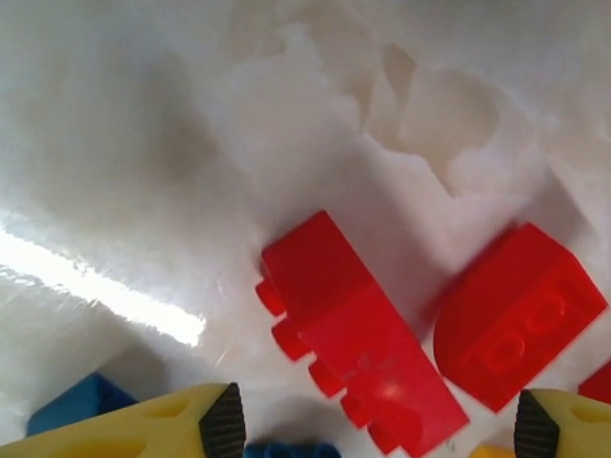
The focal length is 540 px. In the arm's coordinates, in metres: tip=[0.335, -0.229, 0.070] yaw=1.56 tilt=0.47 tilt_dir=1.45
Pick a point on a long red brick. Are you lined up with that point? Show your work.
Long red brick: pixel (359, 350)
Spot straight below the gripper: (336, 341)
Gap right in the image ≈ 0.005 m
Gap up in the image ≈ -0.004 m
Image right, in the arm's axes = (cos(yaw), sin(yaw)) = (cos(1.56), sin(1.56)) = (0.011, 1.000)
Image up, in the arm's axes = (-sin(yaw), cos(yaw)) = (-1.000, 0.011)
Move = gap right · image right + gap up · image up = 0.005 · (0.011, 1.000) + (-0.004) · (-1.000, 0.011) = (0.004, 0.005) m
Target = tip + move = (0.335, -0.229) + (0.004, 0.005) = (0.339, -0.224) m
Distance to move = √(0.004² + 0.005²) = 0.006 m
Lined up (within 0.02 m)? 0.006 < 0.02, so yes
